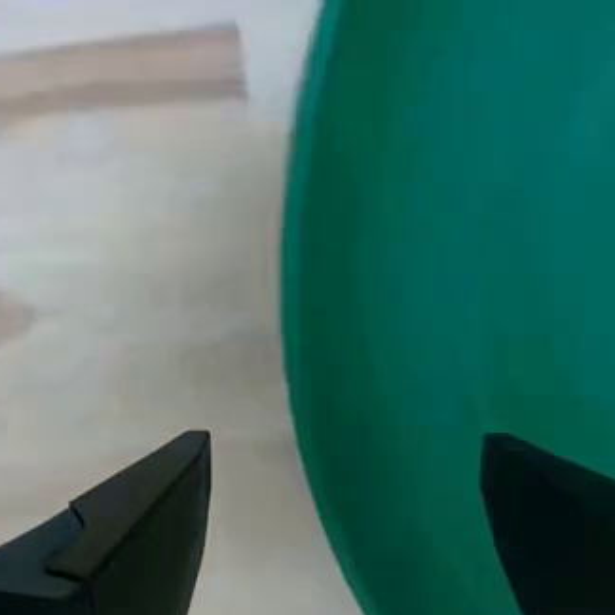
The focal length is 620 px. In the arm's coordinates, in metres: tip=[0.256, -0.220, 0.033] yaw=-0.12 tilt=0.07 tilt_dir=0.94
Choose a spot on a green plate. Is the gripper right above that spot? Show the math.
Green plate: at (587, 211)
Spot straight below the gripper: (339, 437)
Gap right in the image ≈ 0.053 m
Gap up in the image ≈ 0.041 m
Image right, in the arm's axes = (cos(yaw), sin(yaw)) = (cos(-0.12), sin(-0.12)) = (0.993, -0.120)
Image up, in the arm's axes = (-sin(yaw), cos(yaw)) = (0.120, 0.993)
Move = gap right * image right + gap up * image up = 0.053 * (0.993, -0.120) + 0.041 * (0.120, 0.993) = (0.058, 0.034) m
Goal = tip + move = (0.256, -0.220) + (0.058, 0.034) = (0.314, -0.186) m
Distance to move = sqrt(0.058^2 + 0.034^2) = 0.067 m
Lined up (within 0.02 m)? 0.067 >= 0.02, so no
